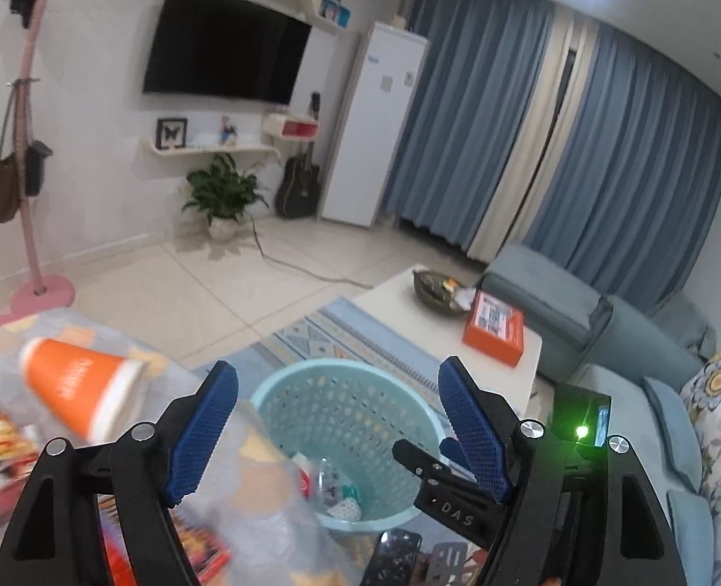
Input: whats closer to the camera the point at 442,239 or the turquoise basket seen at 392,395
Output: turquoise basket seen at 392,395
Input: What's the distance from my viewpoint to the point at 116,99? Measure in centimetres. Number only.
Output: 104.4
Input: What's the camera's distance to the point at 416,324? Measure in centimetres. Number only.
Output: 109.6
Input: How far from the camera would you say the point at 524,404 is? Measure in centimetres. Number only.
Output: 90.3
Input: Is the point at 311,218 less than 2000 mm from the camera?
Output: no
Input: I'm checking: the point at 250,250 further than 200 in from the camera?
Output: no
